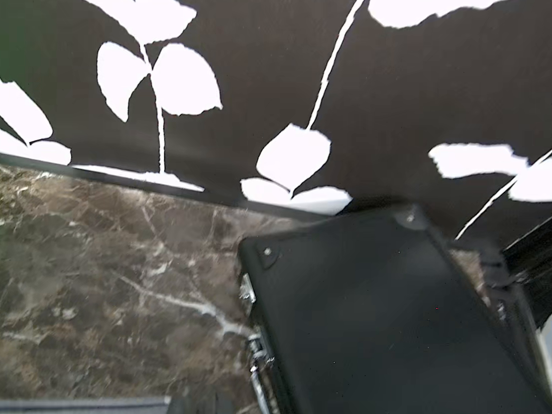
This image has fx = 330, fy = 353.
[request] What distance is there between the spot at [14, 310] and the black rigid case at [394, 362]? Roughly is fine. Answer in a sentence.
[reply] The segment joining the spot at [14, 310] and the black rigid case at [394, 362] has a length of 38 centimetres.
[request] Find the distance between the spot at [296, 154] and the camera. Roughly is fine. Answer in a sentence.
[reply] Looking through the camera, the spot at [296, 154] is about 40 centimetres away.
[request] From the spot at [55, 380], how far is the spot at [186, 147]? Roughly is fine. Answer in a sentence.
[reply] The 3D distance between the spot at [55, 380] and the spot at [186, 147] comes to 28 centimetres.
[request] How far from the camera would you say the black rigid case at [394, 362] is? Roughly is fine. Answer in a sentence.
[reply] The black rigid case at [394, 362] is at a depth of 31 centimetres.
